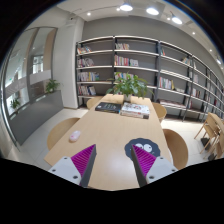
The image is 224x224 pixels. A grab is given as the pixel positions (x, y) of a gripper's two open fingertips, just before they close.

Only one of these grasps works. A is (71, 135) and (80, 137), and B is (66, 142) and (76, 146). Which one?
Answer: A

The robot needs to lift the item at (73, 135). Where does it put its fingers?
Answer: [[68, 138], [79, 141]]

